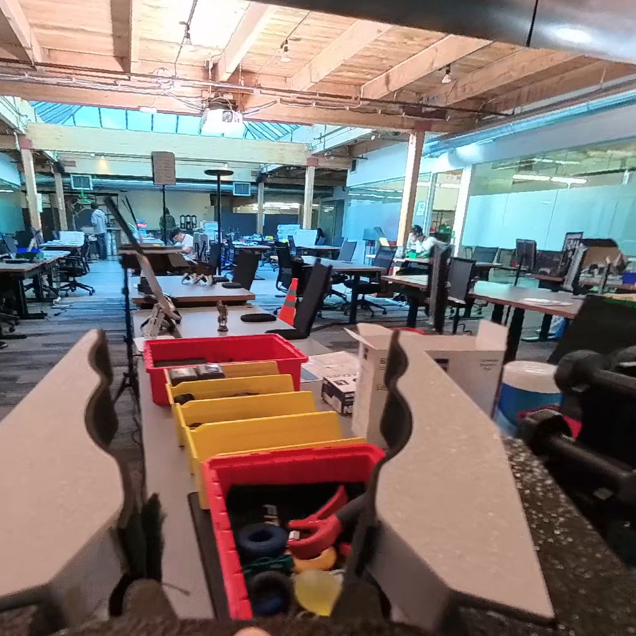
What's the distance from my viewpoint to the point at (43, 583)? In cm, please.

Its depth is about 5.0 cm.

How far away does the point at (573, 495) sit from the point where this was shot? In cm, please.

Roughly 50.3 cm from the viewpoint.

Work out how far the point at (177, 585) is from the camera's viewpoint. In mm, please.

It's roughly 452 mm from the lens.

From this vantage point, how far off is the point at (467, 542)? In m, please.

The camera is 0.068 m from the point at (467, 542).

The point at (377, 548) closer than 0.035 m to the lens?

no

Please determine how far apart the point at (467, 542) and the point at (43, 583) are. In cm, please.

About 6.6 cm.

